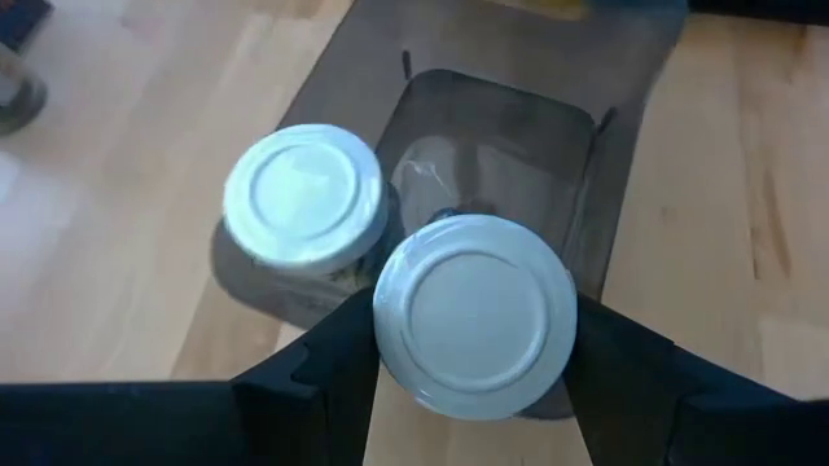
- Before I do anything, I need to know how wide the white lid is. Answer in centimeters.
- Just about 4.3 centimeters.
